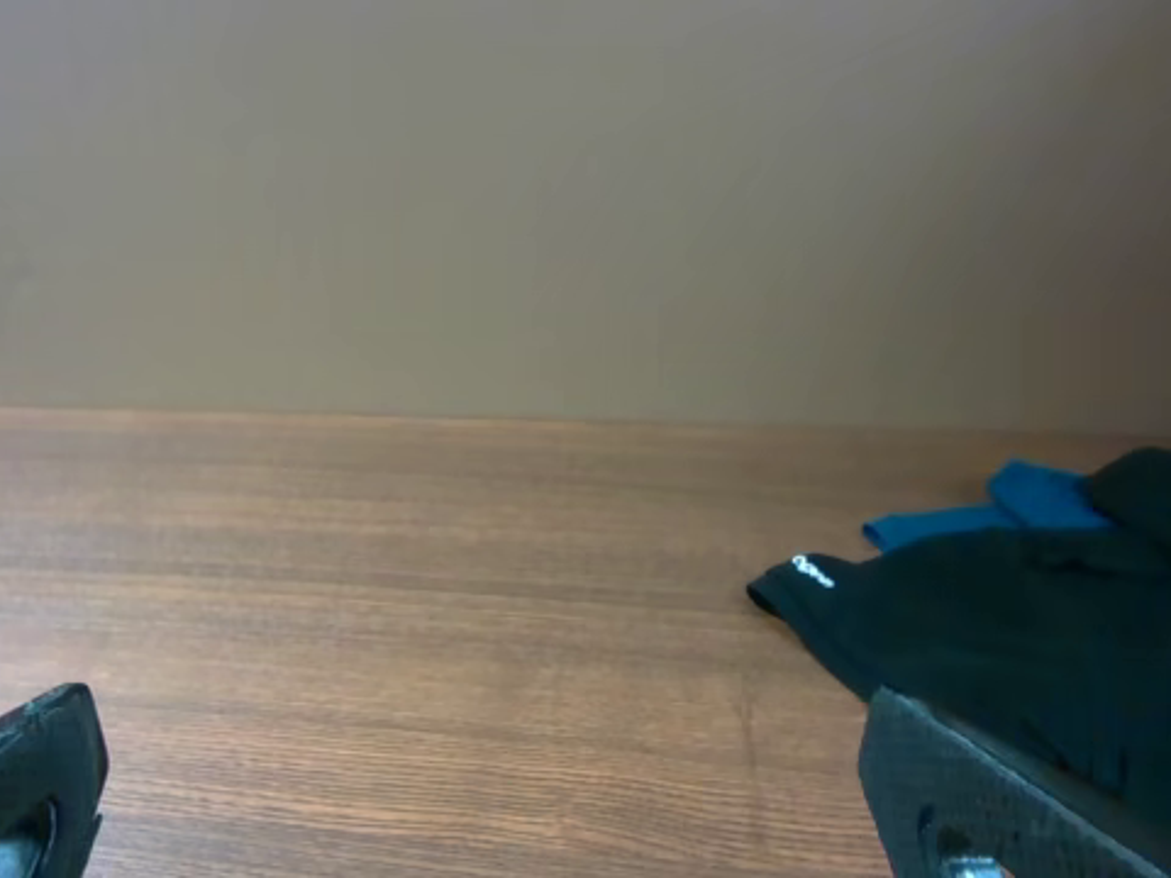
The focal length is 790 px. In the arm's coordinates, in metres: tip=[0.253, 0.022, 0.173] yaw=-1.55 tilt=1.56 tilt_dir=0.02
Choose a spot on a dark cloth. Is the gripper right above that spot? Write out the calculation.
Dark cloth: at (1096, 637)
Going straight down, the gripper lands: below the picture
Offset right in the picture ~ 0.284 m
Offset up in the picture ~ 0.230 m
Picture right, in the arm's axes = (cos(yaw), sin(yaw)) = (cos(-1.55), sin(-1.55)) = (0.021, -1.000)
Picture up, in the arm's axes = (-sin(yaw), cos(yaw)) = (1.000, 0.021)
Move = offset right * picture right + offset up * picture up = 0.284 * (0.021, -1.000) + 0.230 * (1.000, 0.021) = (0.236, -0.279) m
Goal = tip + move = (0.253, 0.022) + (0.236, -0.279) = (0.489, -0.257) m
Length of the move = sqrt(0.236**2 + (-0.279)**2) = 0.365 m
Lined up (within 0.02 m)? 0.365 >= 0.02, so no
